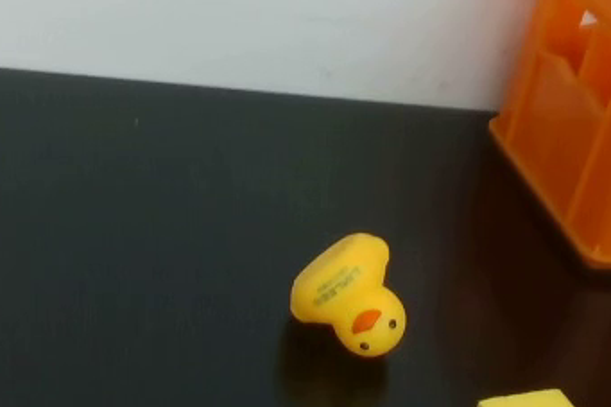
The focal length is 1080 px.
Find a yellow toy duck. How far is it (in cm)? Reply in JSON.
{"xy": [337, 293], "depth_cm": 44.5}
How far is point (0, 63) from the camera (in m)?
0.614
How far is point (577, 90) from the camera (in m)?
0.561
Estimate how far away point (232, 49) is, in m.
0.634
